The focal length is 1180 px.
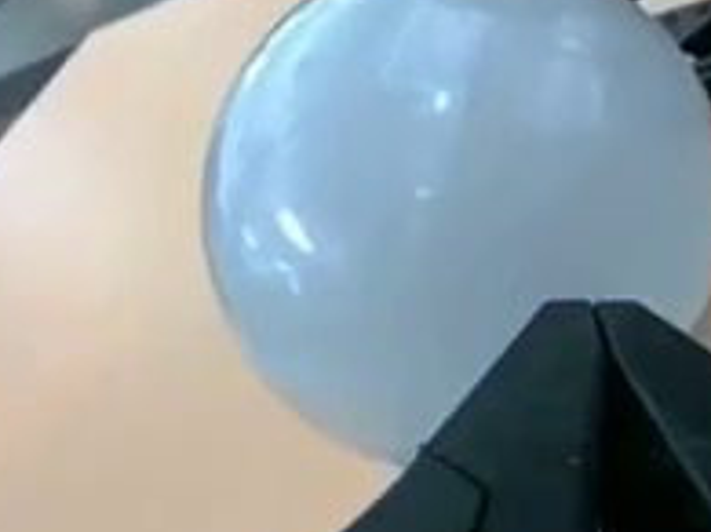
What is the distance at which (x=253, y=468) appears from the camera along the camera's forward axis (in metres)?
0.602

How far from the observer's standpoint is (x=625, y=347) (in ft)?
0.305

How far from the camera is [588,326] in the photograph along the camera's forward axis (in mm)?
98

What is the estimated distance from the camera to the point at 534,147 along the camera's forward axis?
123 mm

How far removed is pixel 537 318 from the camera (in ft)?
0.330

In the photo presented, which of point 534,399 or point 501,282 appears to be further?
point 501,282

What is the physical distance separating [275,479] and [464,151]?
48.0 centimetres

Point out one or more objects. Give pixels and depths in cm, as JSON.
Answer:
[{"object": "globe", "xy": [468, 202], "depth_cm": 12.3}]

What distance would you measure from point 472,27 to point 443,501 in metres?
0.073

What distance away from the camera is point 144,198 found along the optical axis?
92.5 centimetres

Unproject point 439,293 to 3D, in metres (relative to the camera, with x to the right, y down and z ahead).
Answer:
(0.009, 0.003, 0.124)

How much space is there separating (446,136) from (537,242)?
15 millimetres

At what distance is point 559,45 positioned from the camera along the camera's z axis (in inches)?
4.99

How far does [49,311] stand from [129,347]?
129 mm

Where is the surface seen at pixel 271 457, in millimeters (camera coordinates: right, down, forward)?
(-39, 93, 602)

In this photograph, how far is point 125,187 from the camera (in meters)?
0.963
